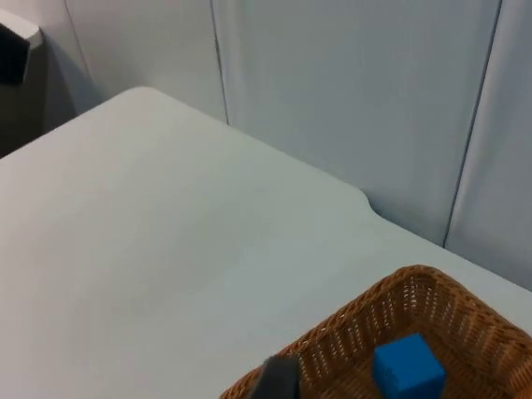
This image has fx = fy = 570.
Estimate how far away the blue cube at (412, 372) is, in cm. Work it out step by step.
Physical size ~ 6.5 cm
Endpoints: (379, 386), (439, 362)
Apparent size = sqrt((439 - 379)**2 + (386 - 362)**2) = 65 px
Depth = focal length * physical size / apparent size = 570 * 6.5 / 65 = 57.0 cm
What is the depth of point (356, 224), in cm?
76.6
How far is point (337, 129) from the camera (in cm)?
77.5
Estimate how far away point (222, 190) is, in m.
0.825
